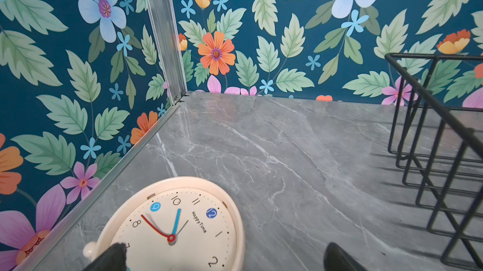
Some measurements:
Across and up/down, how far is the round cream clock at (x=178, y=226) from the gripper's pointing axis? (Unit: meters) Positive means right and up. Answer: [-0.041, -0.060]
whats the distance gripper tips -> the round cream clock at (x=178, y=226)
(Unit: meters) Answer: 0.101
